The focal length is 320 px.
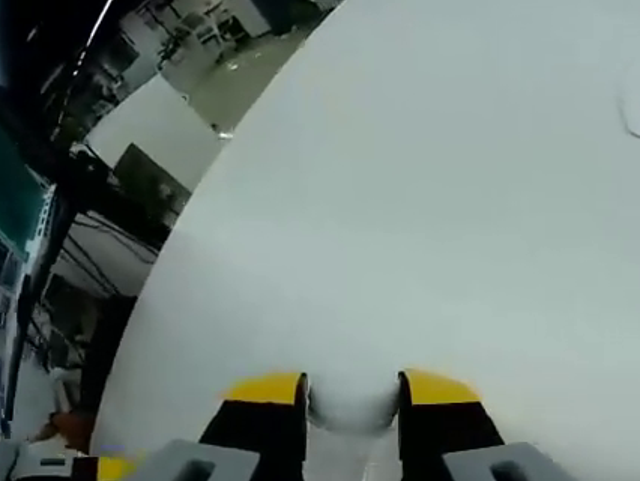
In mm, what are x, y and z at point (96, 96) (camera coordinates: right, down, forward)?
(-3740, -2276, 3862)

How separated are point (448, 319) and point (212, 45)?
4943mm

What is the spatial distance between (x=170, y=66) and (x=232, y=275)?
5.308 m

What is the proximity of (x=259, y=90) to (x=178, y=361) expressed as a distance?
2.534 meters

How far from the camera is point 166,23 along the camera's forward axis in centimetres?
376.1

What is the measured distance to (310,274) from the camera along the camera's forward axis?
0.231 m

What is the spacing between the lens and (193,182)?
5.791 feet

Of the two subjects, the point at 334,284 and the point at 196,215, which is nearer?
the point at 334,284

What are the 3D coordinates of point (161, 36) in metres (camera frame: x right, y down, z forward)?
(-2.697, -3.278, 3.943)

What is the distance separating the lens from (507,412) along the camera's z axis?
12.3 centimetres

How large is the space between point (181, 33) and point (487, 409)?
540.5cm

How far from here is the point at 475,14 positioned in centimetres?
29.3

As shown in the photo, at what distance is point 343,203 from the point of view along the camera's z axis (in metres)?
0.248

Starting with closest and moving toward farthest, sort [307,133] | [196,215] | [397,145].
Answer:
[397,145] → [307,133] → [196,215]

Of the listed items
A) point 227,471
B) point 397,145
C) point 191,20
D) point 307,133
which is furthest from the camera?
point 191,20

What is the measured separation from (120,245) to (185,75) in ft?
13.187

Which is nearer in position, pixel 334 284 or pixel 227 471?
pixel 227 471

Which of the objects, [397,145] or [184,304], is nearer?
[397,145]

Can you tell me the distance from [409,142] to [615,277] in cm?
18.6

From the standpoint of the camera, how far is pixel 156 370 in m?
0.270

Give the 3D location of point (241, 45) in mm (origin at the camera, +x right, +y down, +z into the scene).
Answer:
(-1133, -2632, 3656)

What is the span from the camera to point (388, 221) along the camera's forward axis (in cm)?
21.8

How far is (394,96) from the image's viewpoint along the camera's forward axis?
0.924 ft
